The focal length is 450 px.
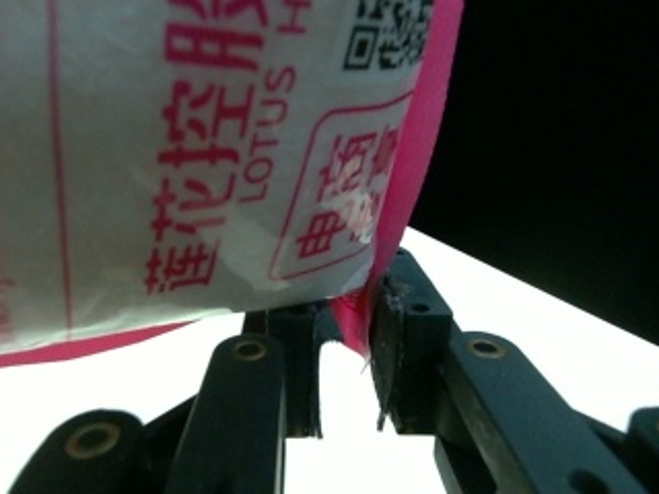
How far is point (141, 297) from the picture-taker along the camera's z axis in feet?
0.21

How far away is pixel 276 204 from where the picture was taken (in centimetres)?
6.2

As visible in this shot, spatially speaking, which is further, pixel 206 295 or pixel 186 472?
pixel 206 295

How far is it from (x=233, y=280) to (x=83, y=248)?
0.02m

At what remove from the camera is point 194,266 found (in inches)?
2.51

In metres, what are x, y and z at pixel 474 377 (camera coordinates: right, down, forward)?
(0.020, 0.018, 0.064)

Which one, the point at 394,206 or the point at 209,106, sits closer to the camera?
the point at 209,106

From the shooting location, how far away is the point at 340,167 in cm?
6.3

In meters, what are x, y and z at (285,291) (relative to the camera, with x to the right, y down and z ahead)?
(-0.008, 0.008, 0.076)

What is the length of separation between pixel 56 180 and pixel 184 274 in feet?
0.07

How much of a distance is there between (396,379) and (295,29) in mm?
57

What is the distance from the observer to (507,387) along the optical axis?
6.2 cm

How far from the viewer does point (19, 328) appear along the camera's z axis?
0.06m

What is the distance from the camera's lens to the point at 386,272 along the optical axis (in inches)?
3.51

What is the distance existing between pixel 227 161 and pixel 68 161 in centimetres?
1.8

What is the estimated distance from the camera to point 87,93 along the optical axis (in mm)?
43

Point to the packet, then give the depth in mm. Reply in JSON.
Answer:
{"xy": [122, 155], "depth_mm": 49}
